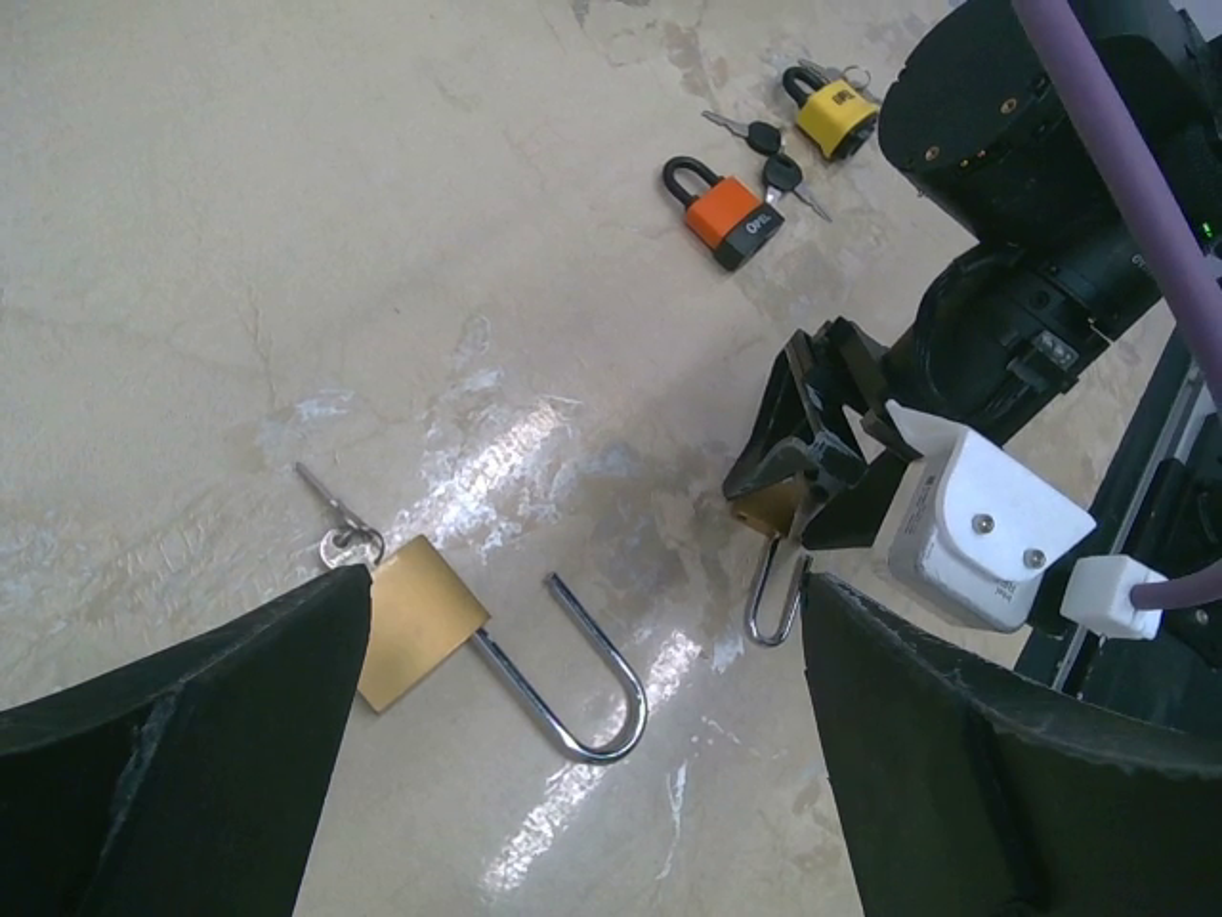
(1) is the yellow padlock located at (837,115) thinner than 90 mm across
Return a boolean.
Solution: True
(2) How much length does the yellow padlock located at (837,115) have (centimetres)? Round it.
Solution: It comes to about 7 cm.
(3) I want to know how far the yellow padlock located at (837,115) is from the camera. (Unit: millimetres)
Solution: I'd estimate 463 mm.
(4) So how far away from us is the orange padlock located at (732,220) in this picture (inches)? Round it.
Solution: Depth: 16 in.
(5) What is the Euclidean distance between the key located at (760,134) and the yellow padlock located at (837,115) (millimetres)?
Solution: It's about 50 mm.
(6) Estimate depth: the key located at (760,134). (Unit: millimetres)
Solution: Looks like 464 mm.
